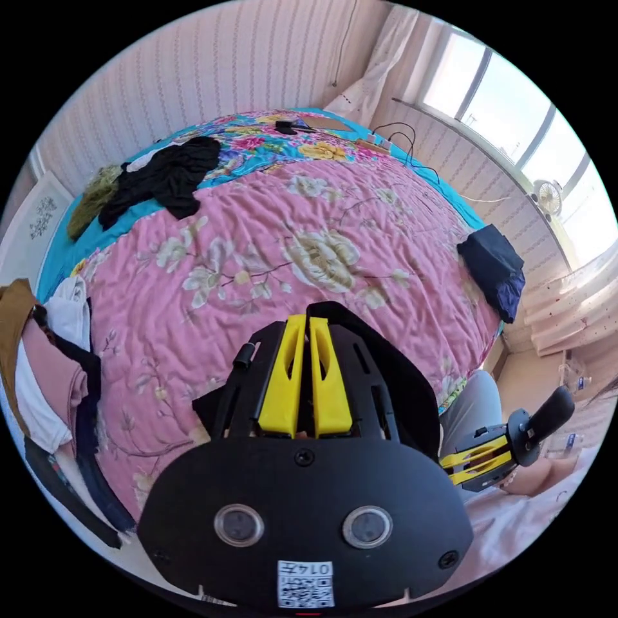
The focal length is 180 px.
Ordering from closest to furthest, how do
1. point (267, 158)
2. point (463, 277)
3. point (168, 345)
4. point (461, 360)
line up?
1. point (168, 345)
2. point (461, 360)
3. point (463, 277)
4. point (267, 158)

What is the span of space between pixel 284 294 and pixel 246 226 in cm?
18.8

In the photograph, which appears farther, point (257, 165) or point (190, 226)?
point (257, 165)

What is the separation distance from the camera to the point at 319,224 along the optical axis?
39.9 centimetres

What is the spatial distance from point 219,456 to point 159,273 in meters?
0.416

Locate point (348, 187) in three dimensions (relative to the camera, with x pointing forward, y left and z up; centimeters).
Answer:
(46.1, -11.0, 38.2)

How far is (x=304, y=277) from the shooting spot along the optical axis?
353 mm

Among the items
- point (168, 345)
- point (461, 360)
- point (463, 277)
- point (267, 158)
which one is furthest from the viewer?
point (267, 158)

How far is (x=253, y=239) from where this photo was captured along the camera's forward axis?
1.189 feet

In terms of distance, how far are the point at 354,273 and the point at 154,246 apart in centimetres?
47.1

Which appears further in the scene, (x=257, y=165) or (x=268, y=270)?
(x=257, y=165)

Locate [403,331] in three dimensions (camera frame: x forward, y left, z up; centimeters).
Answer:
(32.9, -18.0, -3.4)

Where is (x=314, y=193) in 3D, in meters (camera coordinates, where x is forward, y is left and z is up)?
(0.423, -0.006, 0.323)

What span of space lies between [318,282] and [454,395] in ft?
1.312

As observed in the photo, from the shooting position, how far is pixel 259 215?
0.376 metres

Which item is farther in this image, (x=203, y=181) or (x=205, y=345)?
(x=203, y=181)

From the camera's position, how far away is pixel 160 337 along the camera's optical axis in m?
0.262

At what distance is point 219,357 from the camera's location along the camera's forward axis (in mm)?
276

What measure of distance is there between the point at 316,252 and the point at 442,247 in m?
0.400

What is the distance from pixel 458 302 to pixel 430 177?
0.728 m

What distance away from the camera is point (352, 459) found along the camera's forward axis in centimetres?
4.4

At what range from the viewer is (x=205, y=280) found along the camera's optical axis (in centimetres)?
31.9

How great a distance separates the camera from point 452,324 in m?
0.352
